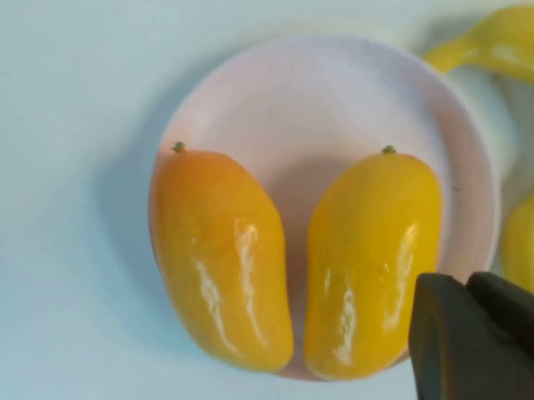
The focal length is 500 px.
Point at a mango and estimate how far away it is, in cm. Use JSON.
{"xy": [218, 232], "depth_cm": 24.0}
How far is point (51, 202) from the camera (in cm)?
31.3
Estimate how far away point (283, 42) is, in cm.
27.4
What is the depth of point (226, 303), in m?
0.244
